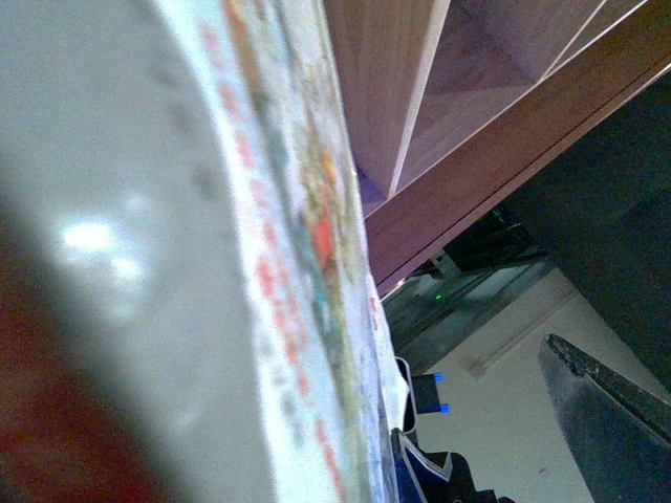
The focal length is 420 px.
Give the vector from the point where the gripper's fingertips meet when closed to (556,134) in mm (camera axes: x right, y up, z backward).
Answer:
(405, 251, -675)

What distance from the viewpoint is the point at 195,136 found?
0.071m

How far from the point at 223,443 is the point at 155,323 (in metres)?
0.022

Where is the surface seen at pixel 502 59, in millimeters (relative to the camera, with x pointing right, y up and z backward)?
(283, 336, -702)

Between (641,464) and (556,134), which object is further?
(556,134)

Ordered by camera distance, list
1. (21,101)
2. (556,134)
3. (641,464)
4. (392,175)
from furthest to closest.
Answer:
(556,134)
(392,175)
(641,464)
(21,101)

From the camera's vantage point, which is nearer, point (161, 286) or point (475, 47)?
point (161, 286)

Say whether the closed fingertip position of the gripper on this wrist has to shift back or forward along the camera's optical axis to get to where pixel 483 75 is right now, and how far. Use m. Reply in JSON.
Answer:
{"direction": "forward", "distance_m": 0.596}

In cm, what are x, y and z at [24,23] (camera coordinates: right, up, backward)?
(-4.0, 3.0, -5.3)

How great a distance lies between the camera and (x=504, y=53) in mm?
704

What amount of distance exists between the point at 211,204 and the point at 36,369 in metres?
0.035

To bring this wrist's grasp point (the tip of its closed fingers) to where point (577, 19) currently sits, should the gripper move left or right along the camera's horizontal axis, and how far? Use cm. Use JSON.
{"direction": "right", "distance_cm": 31.5}

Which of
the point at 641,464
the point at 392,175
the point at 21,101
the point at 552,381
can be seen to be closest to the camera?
the point at 21,101

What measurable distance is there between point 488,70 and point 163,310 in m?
0.768

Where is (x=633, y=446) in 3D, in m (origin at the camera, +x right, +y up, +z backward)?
(0.053, -0.034, -0.074)

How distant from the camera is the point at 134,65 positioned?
0.063 m

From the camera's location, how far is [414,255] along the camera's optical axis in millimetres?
761

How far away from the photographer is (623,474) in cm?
7.7

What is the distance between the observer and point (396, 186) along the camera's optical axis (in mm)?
655

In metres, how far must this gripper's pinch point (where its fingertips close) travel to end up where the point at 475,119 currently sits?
0.668

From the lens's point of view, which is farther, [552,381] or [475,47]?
[475,47]

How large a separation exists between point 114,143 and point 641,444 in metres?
0.099

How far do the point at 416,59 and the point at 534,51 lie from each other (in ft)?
1.422

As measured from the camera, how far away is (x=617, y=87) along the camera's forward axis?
2.599 feet

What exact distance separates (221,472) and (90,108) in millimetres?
57

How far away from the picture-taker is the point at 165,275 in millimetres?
63

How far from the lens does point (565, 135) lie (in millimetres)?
779
